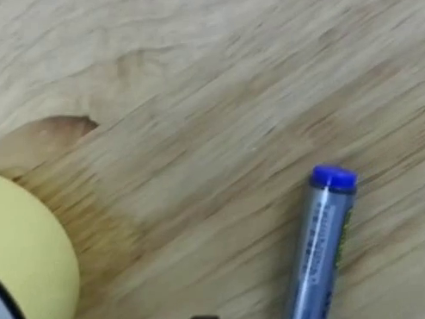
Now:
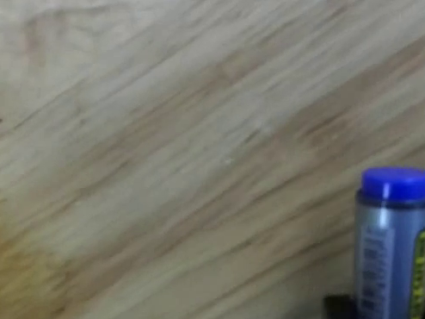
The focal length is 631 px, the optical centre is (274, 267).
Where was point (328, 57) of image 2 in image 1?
[320, 76]
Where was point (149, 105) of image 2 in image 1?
[200, 112]
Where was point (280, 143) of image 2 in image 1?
[289, 135]
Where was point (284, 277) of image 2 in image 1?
[293, 229]
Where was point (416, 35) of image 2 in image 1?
[379, 60]
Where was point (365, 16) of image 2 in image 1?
[344, 48]
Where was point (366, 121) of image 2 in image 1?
[348, 119]
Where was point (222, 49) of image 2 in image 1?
[249, 73]
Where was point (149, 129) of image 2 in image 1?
[200, 128]
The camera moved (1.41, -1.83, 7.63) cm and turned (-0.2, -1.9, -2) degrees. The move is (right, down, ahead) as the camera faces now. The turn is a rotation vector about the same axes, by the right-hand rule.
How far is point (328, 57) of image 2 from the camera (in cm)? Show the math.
Same point in image 1: (320, 76)
Lens distortion: small
Corrected for the turn = (320, 76) rotated by (0.2, 1.9, 2) degrees = (348, 75)
Shift in x = 348 − 328 = 20 px
Pixels from centre = 348 − 274 = 74 px
Depth = (focal length × move right − pixels from centre × move ahead) ÷ shift = (631 × 1.41 − 74 × 7.63) ÷ 20 = (889.71 − 564.62) ÷ 20 = 325.09 ÷ 20 = 16.3 cm
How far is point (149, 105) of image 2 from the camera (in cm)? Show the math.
Same point in image 1: (200, 112)
Lens distortion: small
Corrected for the turn = (200, 112) rotated by (0.2, 1.9, 2) degrees = (227, 108)
Shift in x = 227 − 149 = 78 px
Pixels from centre = 227 − 274 = -47 px
Depth = (focal length × move right − pixels from centre × move ahead) ÷ shift = (631 × 1.41 − (-47) × 7.63) ÷ 78 = (889.71 − (-358.61)) ÷ 78 = 1248.32 ÷ 78 = 16.0 cm
